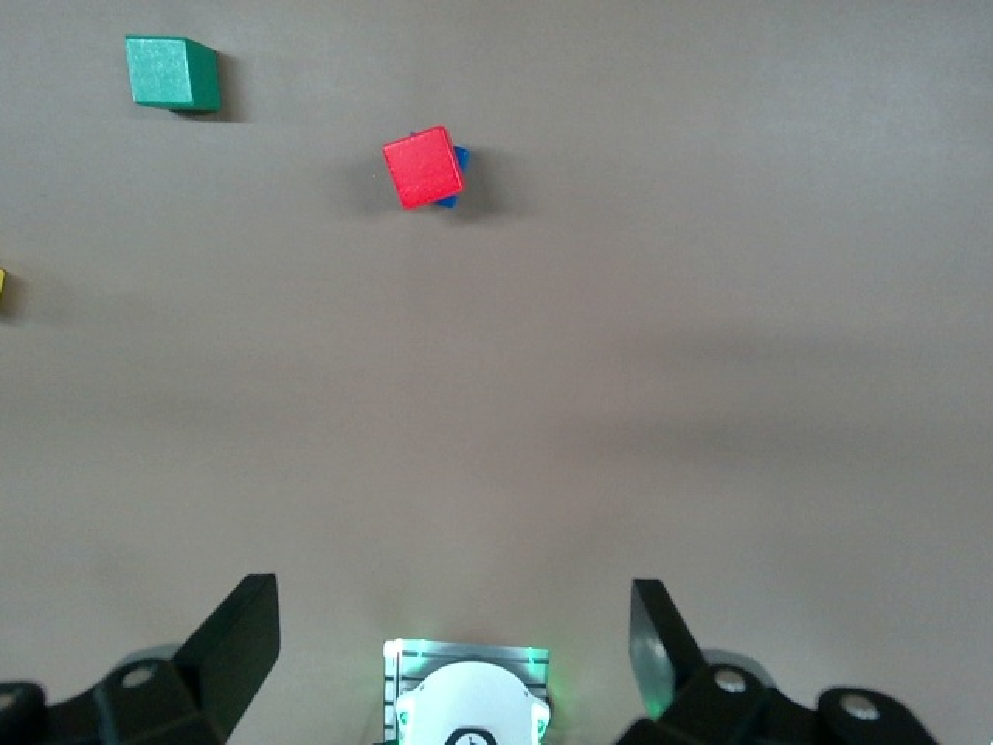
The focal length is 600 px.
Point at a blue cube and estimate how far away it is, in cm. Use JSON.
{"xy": [463, 155], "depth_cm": 49.8}
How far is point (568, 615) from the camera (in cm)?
68.9
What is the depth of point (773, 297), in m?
0.57
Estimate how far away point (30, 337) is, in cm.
59.3
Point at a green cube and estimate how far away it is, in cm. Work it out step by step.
Position in the image: (171, 73)
Opposite edges: (171, 109), (174, 38)
Apparent size = √((174 - 171)² + (109 - 38)²) = 71 px
Actual size ≈ 5.2 cm
Distance = focal length · actual size / apparent size = 600 · 5.2 / 71 = 43.9 cm
